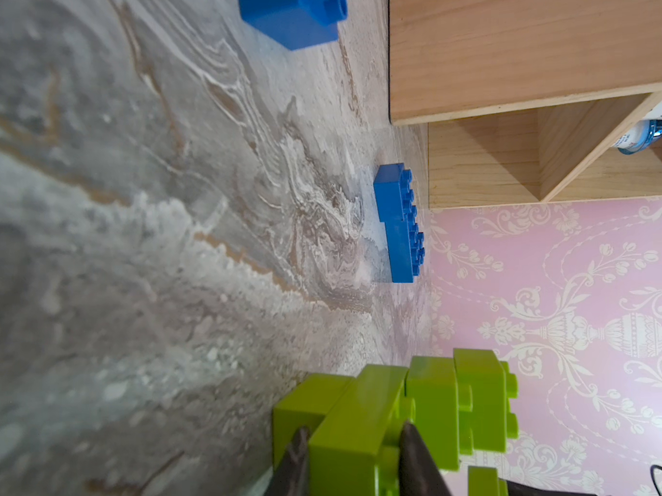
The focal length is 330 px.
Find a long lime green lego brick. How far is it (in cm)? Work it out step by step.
Pixel: (355, 440)
Edge pixels: (310, 457), (398, 457)
Span in pixels = 398 − 310 = 88 px
True span ≈ 2.3 cm
Distance = focal length × true span / span in pixels = 330 × 2.3 / 88 = 8.6 cm
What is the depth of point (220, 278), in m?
0.085
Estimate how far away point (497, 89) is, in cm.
26.8
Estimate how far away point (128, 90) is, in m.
0.062
